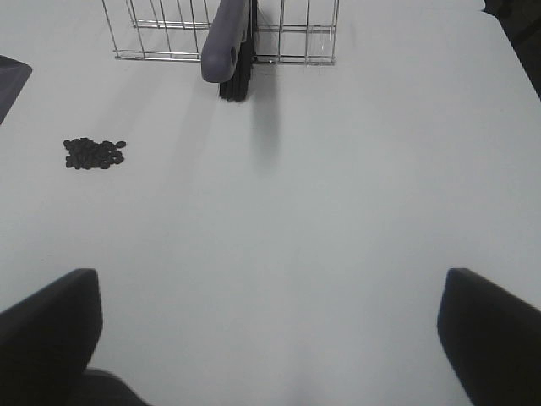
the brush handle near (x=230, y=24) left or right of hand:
Left.
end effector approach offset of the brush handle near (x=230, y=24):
0.306 m.
